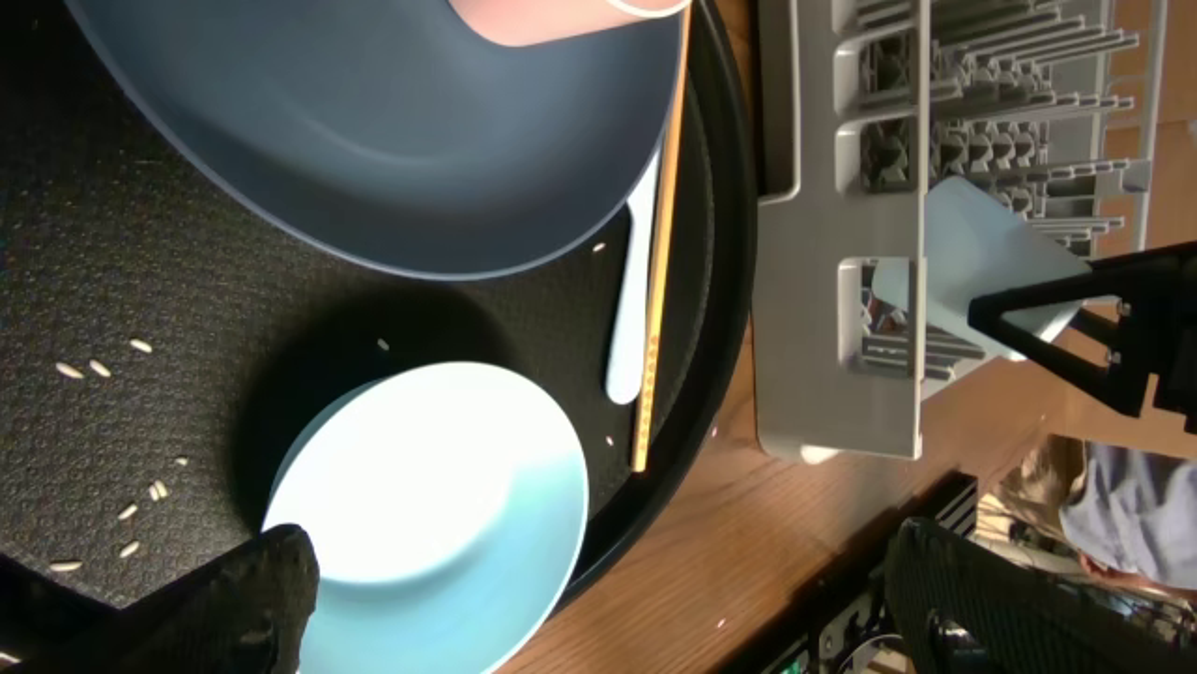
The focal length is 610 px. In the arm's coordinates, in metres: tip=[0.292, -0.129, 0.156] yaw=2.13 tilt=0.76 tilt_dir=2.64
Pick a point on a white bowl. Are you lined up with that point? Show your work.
White bowl: at (431, 485)
Going straight down, the gripper lands at: (352, 412)
Gap right in the image ≈ 0.042 m
Gap up in the image ≈ -0.044 m
Image right, in the arm's axes = (cos(yaw), sin(yaw)) = (cos(2.13), sin(2.13)) = (-0.531, 0.848)
Image up, in the arm's axes = (-sin(yaw), cos(yaw)) = (-0.848, -0.531)
Move = gap right · image right + gap up · image up = 0.042 · (-0.531, 0.848) + (-0.044) · (-0.848, -0.531) = (0.015, 0.059) m
Target = tip + move = (0.292, -0.129) + (0.015, 0.059) = (0.307, -0.070) m
Distance to move = √(0.015² + 0.059²) = 0.061 m
Lined up (within 0.02 m)? 0.061 ≥ 0.02, so no
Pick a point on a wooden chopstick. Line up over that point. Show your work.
Wooden chopstick: at (659, 268)
Going straight down, the gripper lands at: (352, 412)
Gap right in the image ≈ 0.163 m
Gap up in the image ≈ 0.045 m
Image right, in the arm's axes = (cos(yaw), sin(yaw)) = (cos(2.13), sin(2.13)) = (-0.531, 0.848)
Image up, in the arm's axes = (-sin(yaw), cos(yaw)) = (-0.848, -0.531)
Move = gap right · image right + gap up · image up = 0.163 · (-0.531, 0.848) + 0.045 · (-0.848, -0.531) = (-0.125, 0.114) m
Target = tip + move = (0.292, -0.129) + (-0.125, 0.114) = (0.167, -0.015) m
Distance to move = √((-0.125)² + 0.114²) = 0.169 m
Lined up before the move (within 0.02 m)? 0.169 ≥ 0.02, so no
